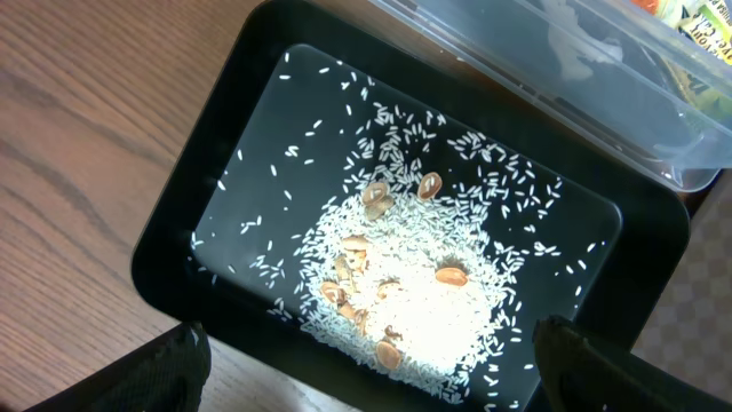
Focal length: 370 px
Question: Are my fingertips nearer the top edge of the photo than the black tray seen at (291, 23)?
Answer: no

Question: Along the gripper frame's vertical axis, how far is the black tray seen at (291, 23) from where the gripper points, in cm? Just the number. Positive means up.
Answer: 7.3

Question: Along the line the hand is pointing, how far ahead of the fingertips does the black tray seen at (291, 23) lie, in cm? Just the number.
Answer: 17.5

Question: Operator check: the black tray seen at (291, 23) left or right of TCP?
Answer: left

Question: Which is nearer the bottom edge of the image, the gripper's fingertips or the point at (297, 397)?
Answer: the point at (297, 397)

